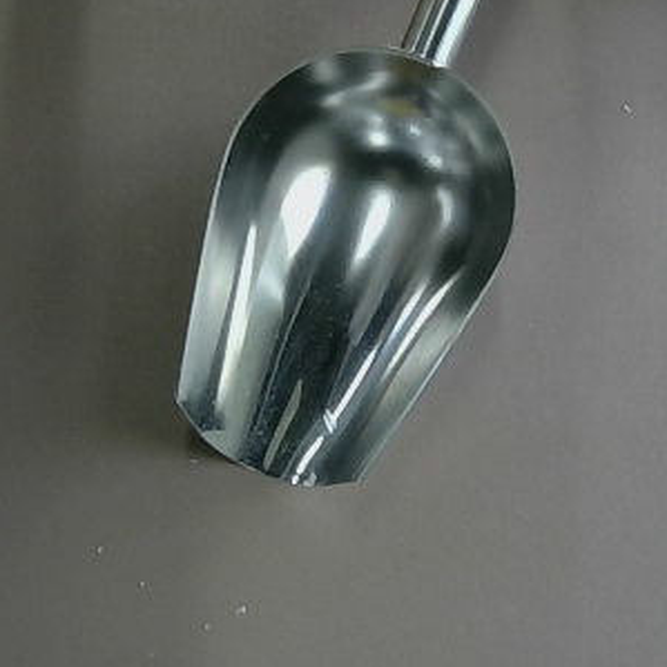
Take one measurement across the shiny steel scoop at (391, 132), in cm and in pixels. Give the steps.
Actual span ≈ 8.3 cm
Edges: (265, 95), (511, 167)
Span in pixels = √((511 - 265)² + (167 - 95)²) = 256 px
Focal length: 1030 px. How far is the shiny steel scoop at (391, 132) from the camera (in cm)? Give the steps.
Depth = focal length × actual span / span in pixels = 1030 × 8.3 / 256 = 33.4 cm
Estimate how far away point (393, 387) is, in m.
0.341
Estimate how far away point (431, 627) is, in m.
0.357
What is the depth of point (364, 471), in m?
0.341
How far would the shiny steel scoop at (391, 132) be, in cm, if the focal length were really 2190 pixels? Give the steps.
Depth = focal length × actual span / span in pixels = 2190 × 8.3 / 256 = 71.0 cm
